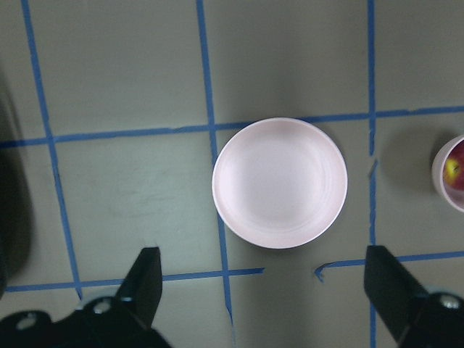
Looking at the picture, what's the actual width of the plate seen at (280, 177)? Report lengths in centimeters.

My estimate is 19.9 centimeters.

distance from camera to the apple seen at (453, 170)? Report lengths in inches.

The camera is 20.2 inches from the apple seen at (453, 170).

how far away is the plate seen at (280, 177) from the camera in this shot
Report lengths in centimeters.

Maybe 51.8 centimeters.

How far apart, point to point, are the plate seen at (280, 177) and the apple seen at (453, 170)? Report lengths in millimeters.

The distance is about 261 millimeters.

